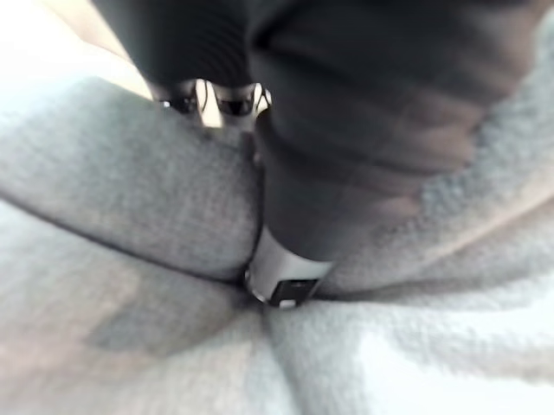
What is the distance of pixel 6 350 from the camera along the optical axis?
0.235 feet

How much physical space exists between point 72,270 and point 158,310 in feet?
0.104

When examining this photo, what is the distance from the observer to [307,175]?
0.060 metres

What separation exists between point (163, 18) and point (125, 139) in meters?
0.051

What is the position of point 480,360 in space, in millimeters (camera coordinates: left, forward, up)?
(-59, 78, -43)

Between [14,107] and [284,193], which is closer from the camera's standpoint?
[284,193]

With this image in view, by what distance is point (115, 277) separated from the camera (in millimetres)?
94

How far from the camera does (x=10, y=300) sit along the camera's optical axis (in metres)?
0.078

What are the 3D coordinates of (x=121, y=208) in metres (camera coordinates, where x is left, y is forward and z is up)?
(0.057, 0.092, 0.002)

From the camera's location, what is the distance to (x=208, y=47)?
0.069 meters

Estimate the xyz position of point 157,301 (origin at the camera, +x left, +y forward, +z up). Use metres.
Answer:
(0.047, 0.097, -0.032)

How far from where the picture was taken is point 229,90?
10.0cm

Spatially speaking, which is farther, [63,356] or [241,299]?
[241,299]

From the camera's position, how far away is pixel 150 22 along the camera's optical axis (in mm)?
63

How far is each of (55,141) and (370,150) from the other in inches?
4.23

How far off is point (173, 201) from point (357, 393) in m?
0.088

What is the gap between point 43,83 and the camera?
0.323 feet

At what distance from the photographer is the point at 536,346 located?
2.77 inches

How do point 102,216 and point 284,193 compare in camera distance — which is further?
point 102,216

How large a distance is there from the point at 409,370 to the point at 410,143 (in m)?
0.070

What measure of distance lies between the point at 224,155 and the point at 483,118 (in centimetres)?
7.7
